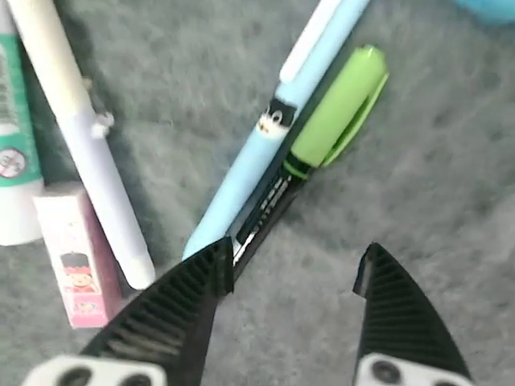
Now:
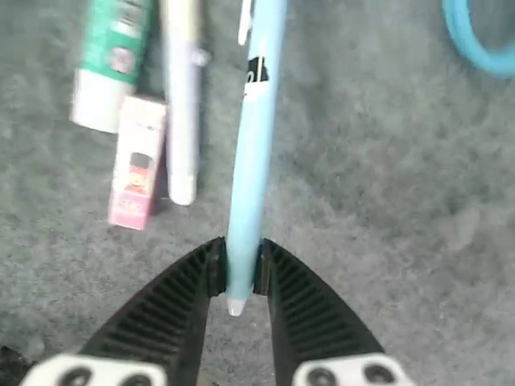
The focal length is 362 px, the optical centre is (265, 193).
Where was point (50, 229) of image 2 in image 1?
[29, 333]
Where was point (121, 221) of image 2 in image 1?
[81, 323]
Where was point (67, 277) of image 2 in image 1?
hidden
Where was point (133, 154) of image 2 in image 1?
[63, 256]
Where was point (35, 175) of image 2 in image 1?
out of view
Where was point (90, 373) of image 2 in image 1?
on the gripper
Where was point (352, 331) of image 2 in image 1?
on the gripper
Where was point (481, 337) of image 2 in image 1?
out of view
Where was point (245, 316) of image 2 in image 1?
[260, 379]
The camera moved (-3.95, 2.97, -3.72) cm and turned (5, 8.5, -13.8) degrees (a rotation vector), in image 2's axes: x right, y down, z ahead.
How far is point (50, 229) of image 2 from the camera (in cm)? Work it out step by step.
Match in image 1: (29, 333)
Lens distortion: small
With the camera's turn undone = (29, 333) rotated by (-5, -8.5, 13.8) degrees = (-103, 313)
Disparity in x = -103 − 50 = -153 px
Pixels from centre = -103 − 265 = -368 px
Depth = (focal length × move right − pixels from centre × move ahead) ÷ disparity = (362 × (-3.95) − (-368) × (-3.72)) ÷ (-153) = (-1429.9 − 1368.96) ÷ (-153) = -2798.86 ÷ (-153) = 18.3 cm
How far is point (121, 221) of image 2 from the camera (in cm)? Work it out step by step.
Match in image 1: (81, 323)
Lens distortion: small
With the camera's turn undone = (81, 323) rotated by (-5, -8.5, 13.8) degrees = (-35, 313)
Disparity in x = -35 − 121 = -156 px
Pixels from centre = -35 − 265 = -300 px
Depth = (focal length × move right − pixels from centre × move ahead) ÷ disparity = (362 × (-3.95) − (-300) × (-3.72)) ÷ (-156) = (-1429.9 − 1116) ÷ (-156) = -2545.9 ÷ (-156) = 16.3 cm
